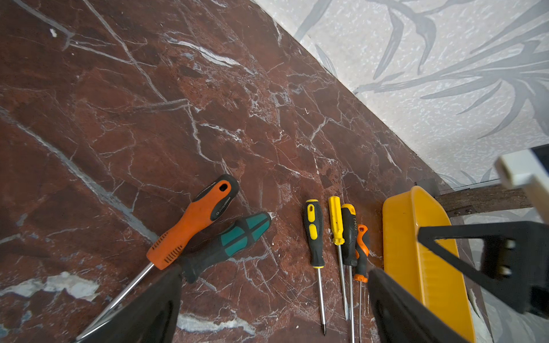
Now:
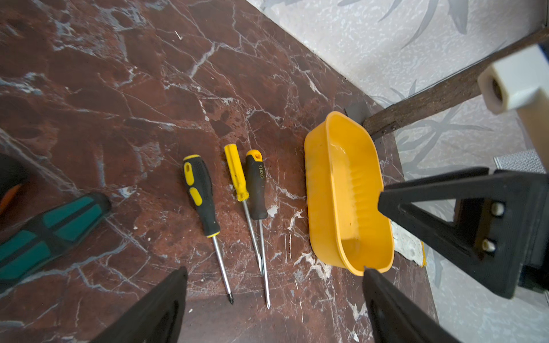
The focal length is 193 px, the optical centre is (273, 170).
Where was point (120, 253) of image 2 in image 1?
[263, 260]
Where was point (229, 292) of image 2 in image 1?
[323, 324]
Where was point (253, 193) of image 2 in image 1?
[347, 241]
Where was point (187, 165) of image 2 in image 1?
[311, 206]
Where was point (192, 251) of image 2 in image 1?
[302, 276]
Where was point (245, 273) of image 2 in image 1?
[334, 311]
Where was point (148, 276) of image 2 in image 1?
[276, 285]
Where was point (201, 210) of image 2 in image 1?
[314, 244]
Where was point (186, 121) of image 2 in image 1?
[306, 172]
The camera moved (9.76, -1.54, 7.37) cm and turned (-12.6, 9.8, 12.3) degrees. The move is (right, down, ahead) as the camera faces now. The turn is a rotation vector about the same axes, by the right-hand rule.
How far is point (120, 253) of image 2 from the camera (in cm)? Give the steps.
Same point in image 1: (263, 260)
Lens distortion: small, but non-square pixels can throw off triangulation
Depth by eye ≈ 16.7 cm
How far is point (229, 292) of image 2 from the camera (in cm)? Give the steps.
Same point in image 1: (323, 324)
Lens distortion: small, but non-square pixels can throw off triangulation
Depth by eye ≈ 21.0 cm
